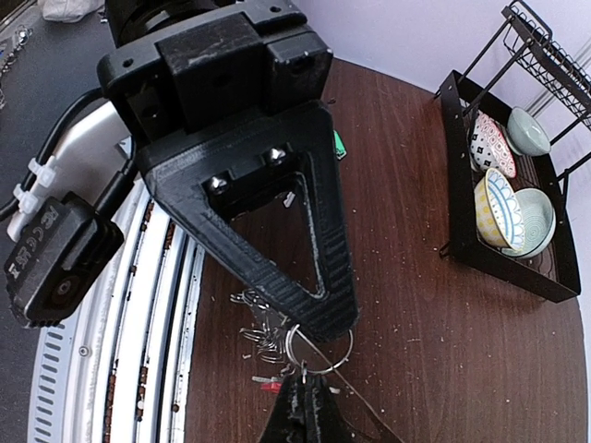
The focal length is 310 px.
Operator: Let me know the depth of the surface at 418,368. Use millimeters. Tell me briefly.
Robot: About 313 millimetres.
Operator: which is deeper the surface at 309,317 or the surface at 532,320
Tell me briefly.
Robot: The surface at 532,320 is deeper.
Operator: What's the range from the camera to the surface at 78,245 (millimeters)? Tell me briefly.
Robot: Around 87 millimetres.
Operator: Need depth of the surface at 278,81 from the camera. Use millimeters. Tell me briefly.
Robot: Around 85 millimetres.
